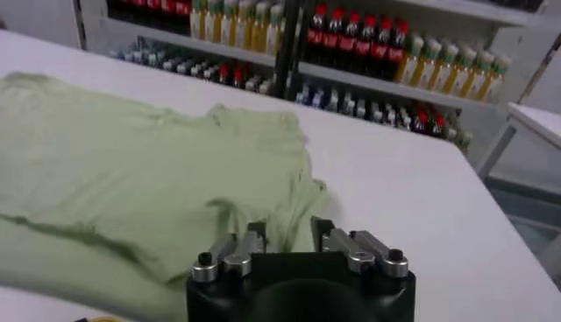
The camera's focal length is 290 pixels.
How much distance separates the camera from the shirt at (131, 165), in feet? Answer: Approx. 1.3 feet.
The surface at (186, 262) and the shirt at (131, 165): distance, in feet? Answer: Approx. 0.6 feet.
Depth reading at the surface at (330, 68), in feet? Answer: Approx. 4.2 feet.
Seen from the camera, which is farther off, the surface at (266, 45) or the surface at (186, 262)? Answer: The surface at (266, 45).
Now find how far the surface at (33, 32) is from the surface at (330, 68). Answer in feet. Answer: Approx. 7.7 feet.
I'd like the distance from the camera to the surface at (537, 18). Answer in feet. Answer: Approx. 3.6 feet.
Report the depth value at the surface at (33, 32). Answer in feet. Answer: Approx. 7.2 feet.
